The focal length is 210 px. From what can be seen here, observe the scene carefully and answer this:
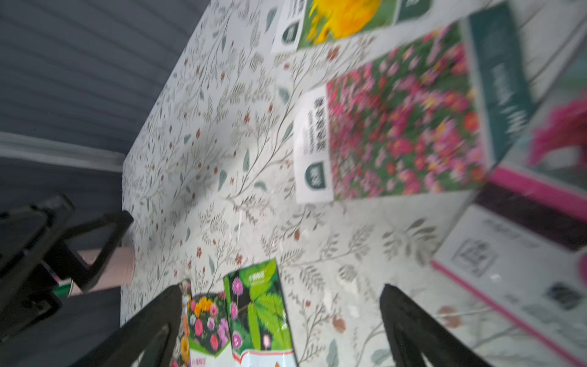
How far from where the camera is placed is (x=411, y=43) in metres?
0.169

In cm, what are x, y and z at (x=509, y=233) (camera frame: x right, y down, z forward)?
(13.2, 2.9, 12.0)

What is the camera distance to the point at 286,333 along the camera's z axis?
209 mm

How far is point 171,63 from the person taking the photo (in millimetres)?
546

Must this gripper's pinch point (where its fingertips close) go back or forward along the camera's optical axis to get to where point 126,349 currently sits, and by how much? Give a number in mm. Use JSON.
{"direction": "back", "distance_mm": 37}

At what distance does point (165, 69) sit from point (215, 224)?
0.468 metres

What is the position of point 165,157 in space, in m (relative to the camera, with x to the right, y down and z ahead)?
(-0.288, -0.052, 0.497)

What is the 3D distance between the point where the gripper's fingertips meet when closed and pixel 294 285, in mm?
128

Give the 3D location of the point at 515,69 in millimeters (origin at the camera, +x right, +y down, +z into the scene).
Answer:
(144, -64, 127)

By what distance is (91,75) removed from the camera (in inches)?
20.31

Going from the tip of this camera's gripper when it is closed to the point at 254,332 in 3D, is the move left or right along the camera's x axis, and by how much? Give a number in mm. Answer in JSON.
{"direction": "left", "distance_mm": 35}

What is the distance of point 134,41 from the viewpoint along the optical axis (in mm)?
480

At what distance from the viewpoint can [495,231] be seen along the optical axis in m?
0.124

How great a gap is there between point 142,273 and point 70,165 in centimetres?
43.5

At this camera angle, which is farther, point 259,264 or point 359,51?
point 259,264

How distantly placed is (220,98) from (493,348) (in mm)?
407

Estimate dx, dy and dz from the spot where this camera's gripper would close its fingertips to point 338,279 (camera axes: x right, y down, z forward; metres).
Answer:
(0.048, 0.032, 0.088)

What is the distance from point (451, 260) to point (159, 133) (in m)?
0.627

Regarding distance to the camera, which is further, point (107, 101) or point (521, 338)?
point (107, 101)

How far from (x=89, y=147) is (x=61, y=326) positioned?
0.484 metres

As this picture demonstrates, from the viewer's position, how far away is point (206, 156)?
367 mm

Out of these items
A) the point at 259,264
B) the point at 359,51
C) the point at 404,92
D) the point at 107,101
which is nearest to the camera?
the point at 404,92

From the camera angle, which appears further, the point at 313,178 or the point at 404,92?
the point at 313,178

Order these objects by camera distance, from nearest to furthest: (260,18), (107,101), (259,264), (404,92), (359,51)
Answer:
(404,92), (359,51), (259,264), (260,18), (107,101)

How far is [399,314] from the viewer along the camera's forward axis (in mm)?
85

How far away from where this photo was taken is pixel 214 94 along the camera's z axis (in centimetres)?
37.9

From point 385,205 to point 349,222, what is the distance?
0.034 m
